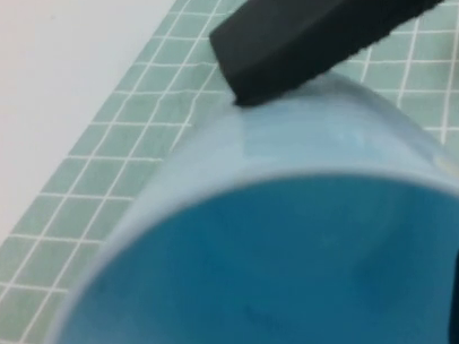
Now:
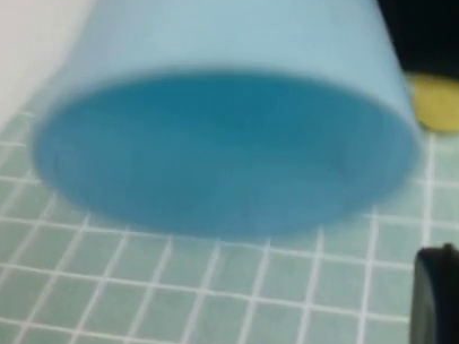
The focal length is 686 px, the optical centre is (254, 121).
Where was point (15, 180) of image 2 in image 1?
[117, 165]
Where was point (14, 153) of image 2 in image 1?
[113, 138]
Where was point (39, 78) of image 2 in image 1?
[130, 63]
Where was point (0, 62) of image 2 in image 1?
[92, 51]
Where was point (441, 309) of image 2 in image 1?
on the gripper
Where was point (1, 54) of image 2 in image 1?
[93, 43]
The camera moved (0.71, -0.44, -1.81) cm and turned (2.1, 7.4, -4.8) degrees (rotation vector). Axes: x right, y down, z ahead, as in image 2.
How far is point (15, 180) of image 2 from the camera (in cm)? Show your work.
Match in image 1: (117, 165)
Lens distortion: small
With the camera's turn undone = (117, 165) rotated by (-2.1, -7.4, 4.8) degrees = (17, 176)
Disparity in y = 176 - 180 = -4 px, too small to triangulate
Depth by eye: about 60.8 cm
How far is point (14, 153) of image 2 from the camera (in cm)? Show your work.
Match in image 1: (113, 138)
Lens distortion: small
With the camera's turn undone = (113, 138) rotated by (-2.1, -7.4, 4.8) degrees = (15, 148)
Disparity in y = 148 - 153 = -5 px, too small to triangulate
Depth by eye: about 63.9 cm
